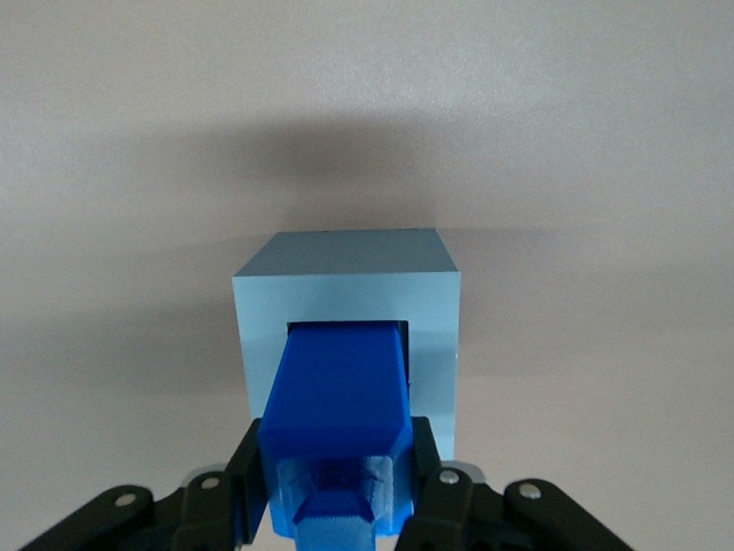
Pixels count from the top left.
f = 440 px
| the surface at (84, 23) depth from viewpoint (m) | 0.219 |
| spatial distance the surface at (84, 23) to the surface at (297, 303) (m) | 0.183 |
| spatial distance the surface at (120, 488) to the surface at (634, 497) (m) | 0.328 |
